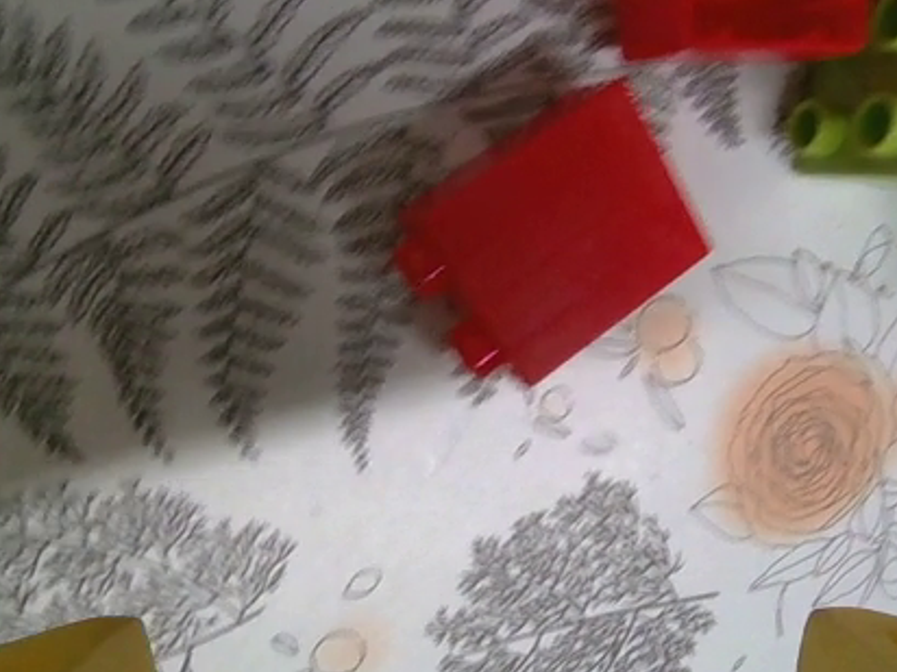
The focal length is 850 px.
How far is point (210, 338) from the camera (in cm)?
12.9
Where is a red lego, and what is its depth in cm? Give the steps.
Pixel: (564, 229)
Endpoints: (455, 306), (663, 163)
Apparent span = √((663 - 455)² + (306 - 163)²) = 252 px
Real span ≈ 3.8 cm
Distance = focal length · real span / apparent span = 850 · 3.8 / 252 = 12.8 cm
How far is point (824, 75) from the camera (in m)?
0.15
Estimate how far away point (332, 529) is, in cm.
14.1
